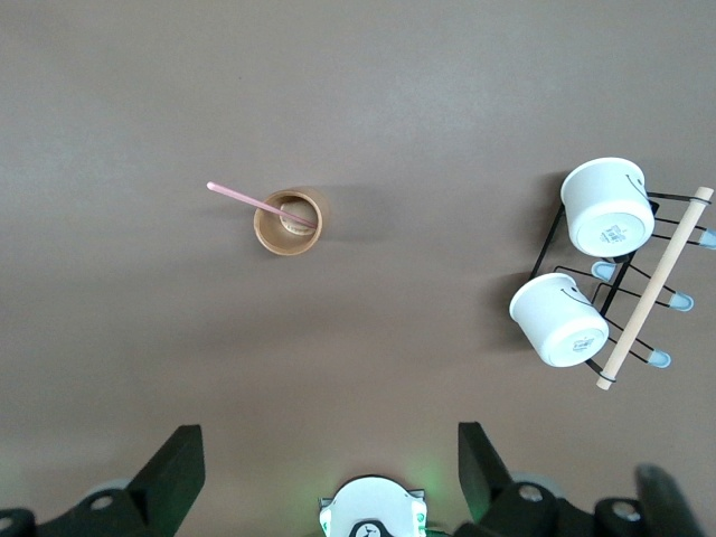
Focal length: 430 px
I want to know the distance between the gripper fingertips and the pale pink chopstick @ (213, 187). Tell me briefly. Right now, the pale pink chopstick @ (213, 187) is 14.2 in from the gripper tips.
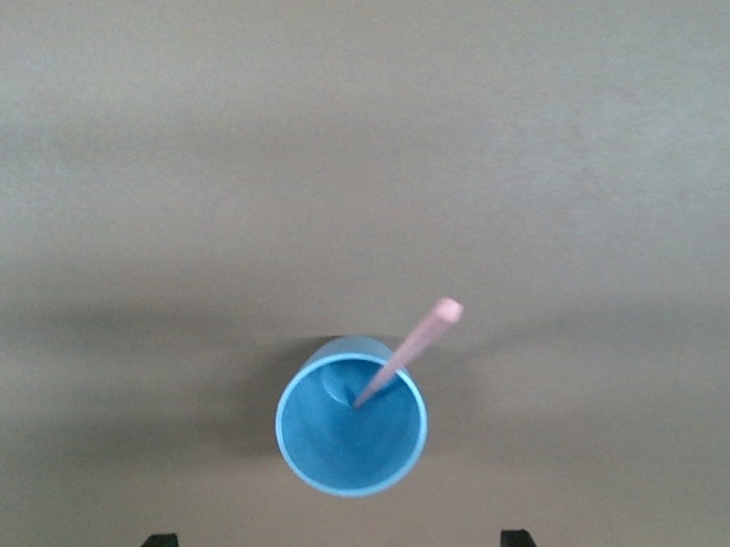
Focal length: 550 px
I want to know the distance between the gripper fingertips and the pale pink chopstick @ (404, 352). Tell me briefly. Right now, the pale pink chopstick @ (404, 352) is 5.8 in from the gripper tips.
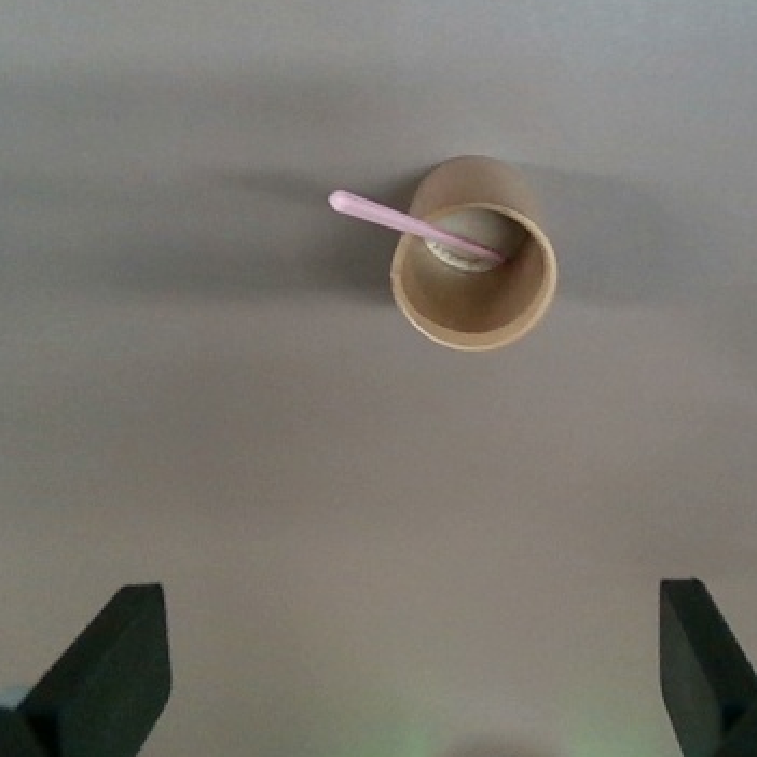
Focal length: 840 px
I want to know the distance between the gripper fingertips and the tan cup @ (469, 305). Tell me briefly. Right now, the tan cup @ (469, 305) is 12.9 in from the gripper tips.
